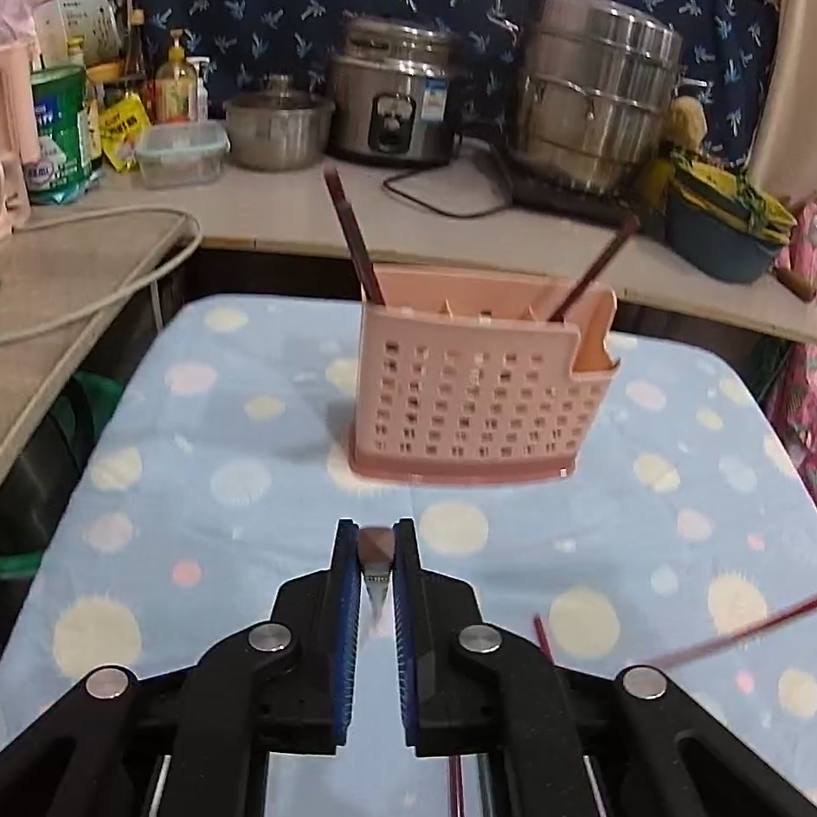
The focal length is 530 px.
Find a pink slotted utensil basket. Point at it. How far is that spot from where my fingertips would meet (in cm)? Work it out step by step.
Where the fingertips would meet: at (374, 534), depth ~ 13.1 cm
Pink slotted utensil basket: at (472, 394), depth ~ 35.1 cm
Forward = object depth - fingertip depth = 35.1 - 13.1 = 22.0 cm
Right of the fingertips ~ 6.4 cm
Down from the fingertips ~ -3.6 cm
Straight-line distance = sqrt(forward**2 + right**2 + down**2) = sqrt(22.0**2 + 6.4**2 + (-3.6)**2) = 23.2 cm
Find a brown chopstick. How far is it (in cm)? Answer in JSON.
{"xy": [362, 261], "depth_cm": 28.7}
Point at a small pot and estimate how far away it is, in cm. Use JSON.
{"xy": [279, 128], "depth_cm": 75.6}
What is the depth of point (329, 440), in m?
0.426
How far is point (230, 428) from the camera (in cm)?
42.3
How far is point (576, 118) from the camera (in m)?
0.683
